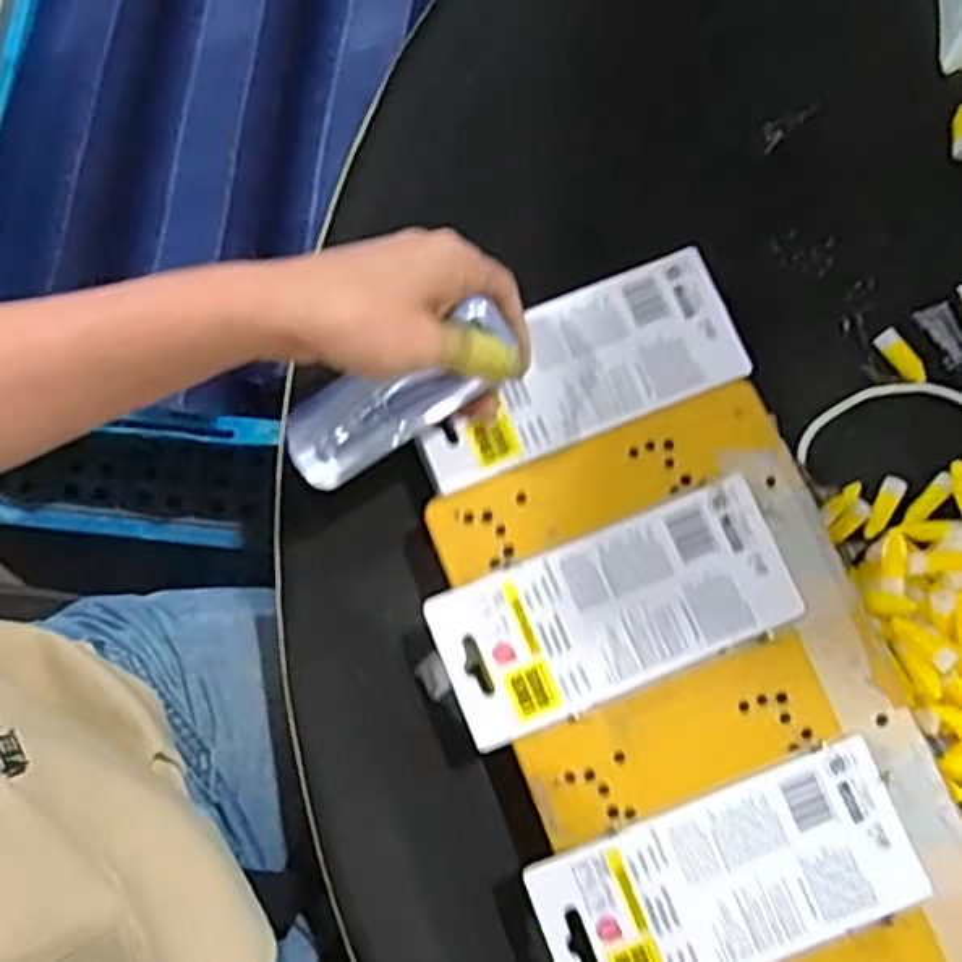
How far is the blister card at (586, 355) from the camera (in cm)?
43.4
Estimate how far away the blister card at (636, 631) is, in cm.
40.8
